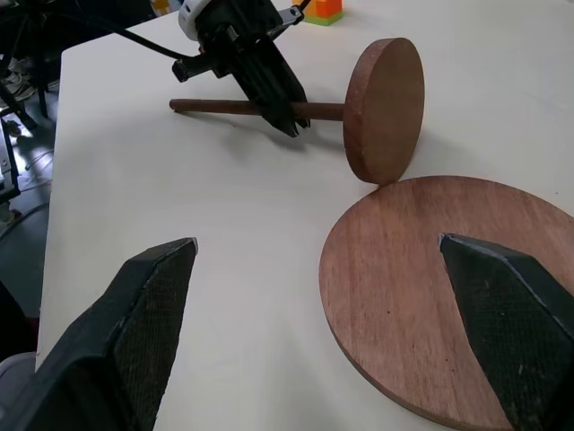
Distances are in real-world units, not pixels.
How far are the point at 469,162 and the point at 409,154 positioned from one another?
4.1 cm

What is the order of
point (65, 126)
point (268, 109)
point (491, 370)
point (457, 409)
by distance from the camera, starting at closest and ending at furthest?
point (491, 370), point (457, 409), point (268, 109), point (65, 126)

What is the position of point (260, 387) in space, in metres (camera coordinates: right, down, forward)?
(-0.011, 0.080, 0.163)

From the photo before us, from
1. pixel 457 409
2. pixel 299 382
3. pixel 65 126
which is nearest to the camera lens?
pixel 457 409

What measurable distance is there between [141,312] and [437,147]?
234 mm

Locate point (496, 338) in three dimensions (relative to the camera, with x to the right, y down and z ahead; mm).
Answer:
(46, 27, 76)

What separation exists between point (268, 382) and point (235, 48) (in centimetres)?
21.3

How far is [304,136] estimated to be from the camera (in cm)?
28.3

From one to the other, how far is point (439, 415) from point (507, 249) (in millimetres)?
86

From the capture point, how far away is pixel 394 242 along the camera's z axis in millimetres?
186

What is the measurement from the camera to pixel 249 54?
0.25 m

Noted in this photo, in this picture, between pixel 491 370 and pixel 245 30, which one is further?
pixel 245 30

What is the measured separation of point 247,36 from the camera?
242 mm

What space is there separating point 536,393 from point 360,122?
0.14 m

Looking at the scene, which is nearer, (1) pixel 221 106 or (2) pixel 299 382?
(2) pixel 299 382

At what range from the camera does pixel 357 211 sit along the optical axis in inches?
8.07

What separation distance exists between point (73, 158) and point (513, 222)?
36.1 centimetres

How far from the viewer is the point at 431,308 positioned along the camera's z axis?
0.16 m

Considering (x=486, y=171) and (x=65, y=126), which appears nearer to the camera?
(x=486, y=171)

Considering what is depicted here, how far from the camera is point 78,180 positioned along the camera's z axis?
0.31m

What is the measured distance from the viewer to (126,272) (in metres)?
0.07

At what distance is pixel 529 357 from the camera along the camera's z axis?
0.214ft

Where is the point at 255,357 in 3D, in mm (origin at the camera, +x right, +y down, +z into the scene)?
(-14, 70, 173)
